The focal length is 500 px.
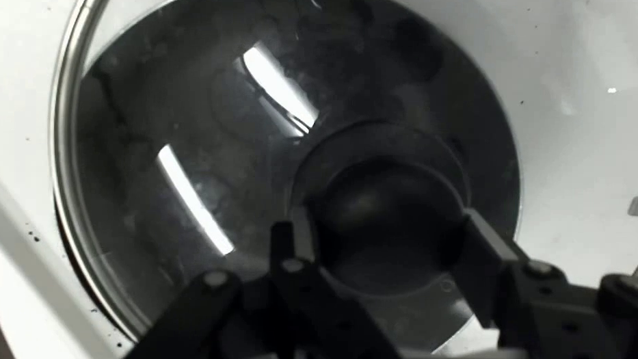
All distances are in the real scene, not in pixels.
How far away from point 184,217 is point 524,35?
25.0cm

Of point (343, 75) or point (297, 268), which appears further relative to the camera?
point (343, 75)

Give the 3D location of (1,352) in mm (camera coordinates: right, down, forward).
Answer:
(-982, 535, 1489)

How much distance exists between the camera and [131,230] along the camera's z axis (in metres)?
0.230

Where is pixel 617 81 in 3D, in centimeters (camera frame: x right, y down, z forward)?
(20.0, -6.6, 35.1)

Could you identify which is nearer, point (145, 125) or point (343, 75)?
point (343, 75)

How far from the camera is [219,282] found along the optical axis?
0.372ft

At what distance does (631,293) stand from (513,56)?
0.255 m

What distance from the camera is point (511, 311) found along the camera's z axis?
5.00 inches

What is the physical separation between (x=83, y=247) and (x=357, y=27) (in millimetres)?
152

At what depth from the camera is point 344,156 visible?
16.5 cm

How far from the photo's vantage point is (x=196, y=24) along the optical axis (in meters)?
0.213

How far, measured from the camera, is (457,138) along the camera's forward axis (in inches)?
8.60

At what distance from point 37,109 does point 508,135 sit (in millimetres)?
335

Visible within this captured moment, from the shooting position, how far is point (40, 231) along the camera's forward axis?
0.417 metres

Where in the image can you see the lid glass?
(205, 114)

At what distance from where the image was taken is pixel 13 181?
0.397 m

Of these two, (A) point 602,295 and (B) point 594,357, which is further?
(A) point 602,295
